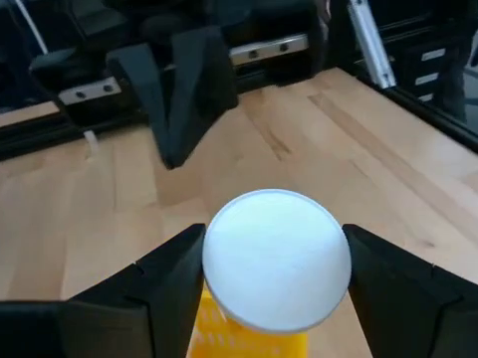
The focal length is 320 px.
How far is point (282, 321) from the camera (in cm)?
8.2
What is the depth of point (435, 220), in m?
0.273
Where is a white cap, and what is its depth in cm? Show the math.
Location: (276, 253)
Endpoints: (271, 331), (282, 190)
Size in the image = √((282 - 271)² + (331 - 190)²) = 141 px
Actual size ≈ 4.0 cm
Distance from the camera = focal length · actual size / size in the image = 320 · 4.0 / 141 = 9.1 cm
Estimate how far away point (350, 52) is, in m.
0.513
